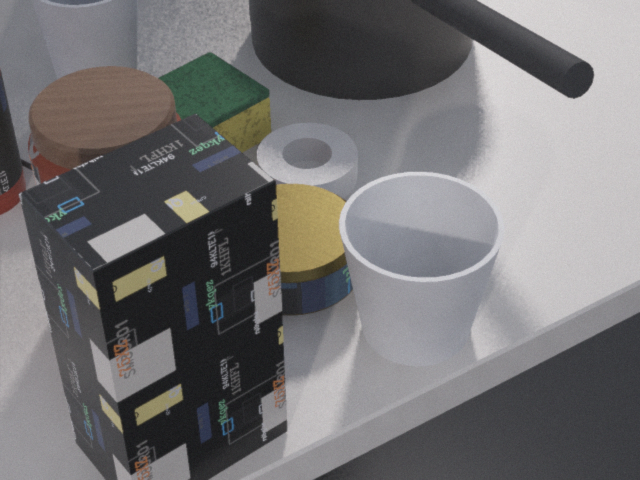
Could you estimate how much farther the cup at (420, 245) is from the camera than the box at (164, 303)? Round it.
18 cm
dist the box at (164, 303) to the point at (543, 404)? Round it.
135 cm
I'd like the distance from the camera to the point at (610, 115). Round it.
86 cm
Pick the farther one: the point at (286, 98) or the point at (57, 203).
the point at (286, 98)
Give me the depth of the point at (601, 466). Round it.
173 cm
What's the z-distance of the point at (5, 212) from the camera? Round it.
79 cm
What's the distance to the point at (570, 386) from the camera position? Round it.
184 cm
